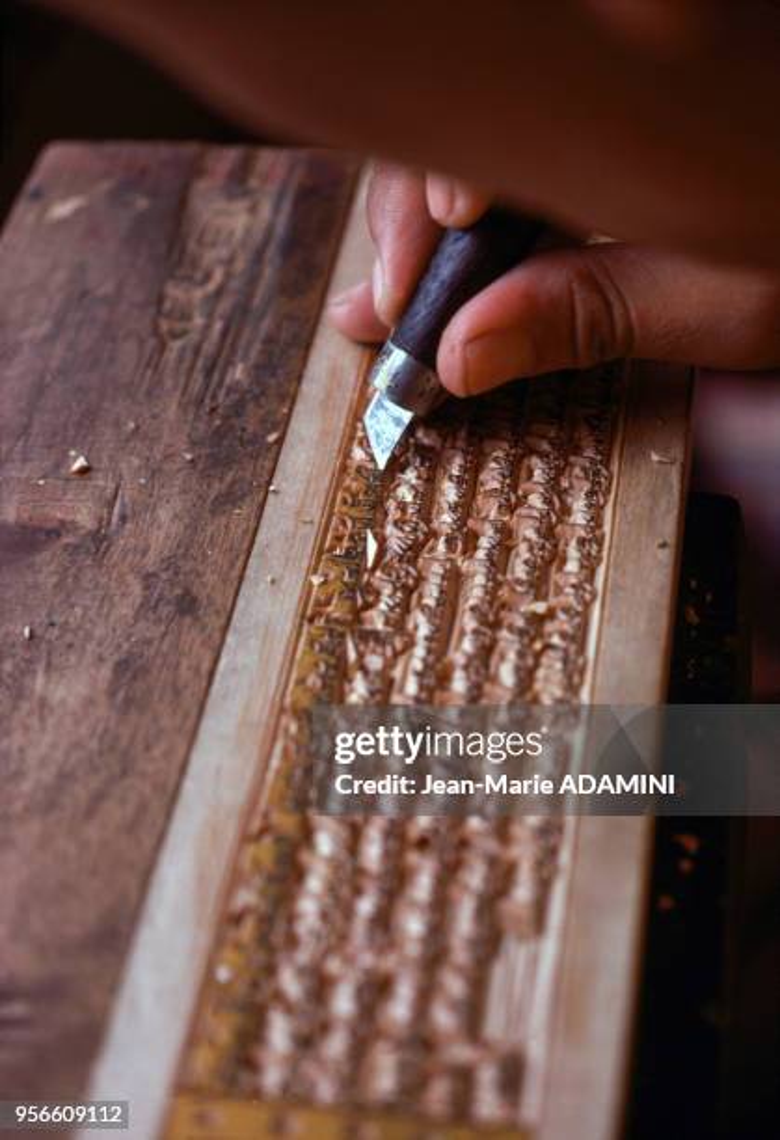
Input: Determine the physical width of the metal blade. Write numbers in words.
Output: Seven millimetres.
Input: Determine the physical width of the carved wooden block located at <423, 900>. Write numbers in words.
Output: Sixty-nine millimetres.
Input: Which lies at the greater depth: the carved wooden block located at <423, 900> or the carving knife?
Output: The carving knife.
